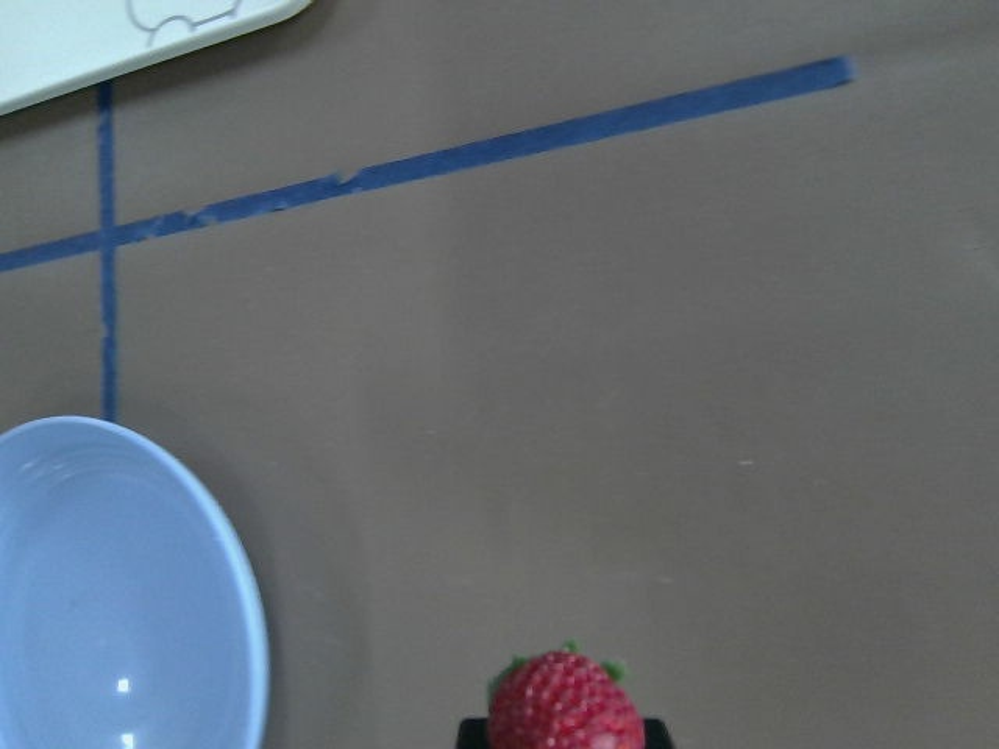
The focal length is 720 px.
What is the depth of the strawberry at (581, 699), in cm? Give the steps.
Actual span ≈ 2.6 cm
Edge pixels: (490, 699), (631, 699)
Span in pixels = 631 − 490 = 141 px
Distance = focal length × actual span ÷ span in pixels = 720 × 2.6 ÷ 141 = 13.3 cm
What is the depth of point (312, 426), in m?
0.29
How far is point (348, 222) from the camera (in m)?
0.30
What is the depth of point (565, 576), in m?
0.25
